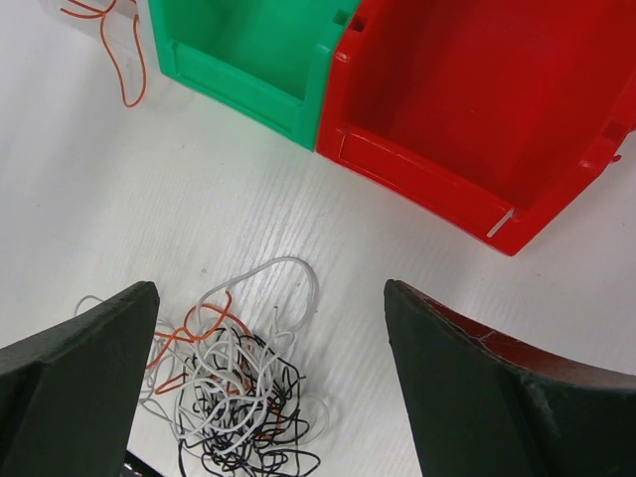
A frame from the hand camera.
### which way should the gripper go, right or left, to line up with the green plastic bin located at (246,50)?
left

### Picture the camera frozen in place: which way must the red plastic bin located at (489,91) move to reach the horizontal centre of the image?
left

